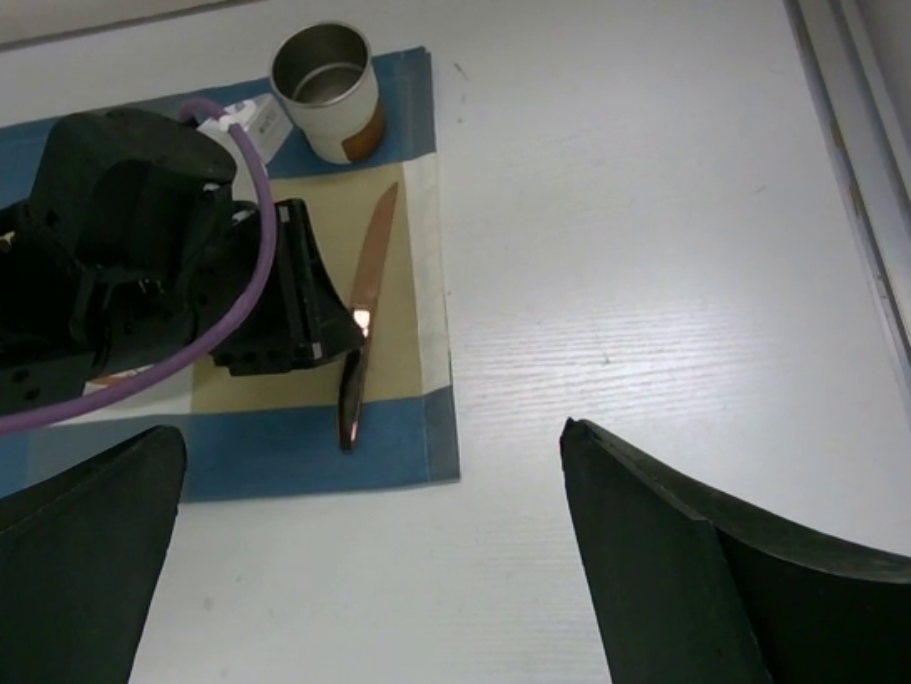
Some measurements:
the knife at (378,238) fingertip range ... 0.38 m
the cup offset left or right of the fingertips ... left 0.05 m
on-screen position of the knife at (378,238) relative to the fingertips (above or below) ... above
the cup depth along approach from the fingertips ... 0.43 m
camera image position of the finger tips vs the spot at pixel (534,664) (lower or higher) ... higher
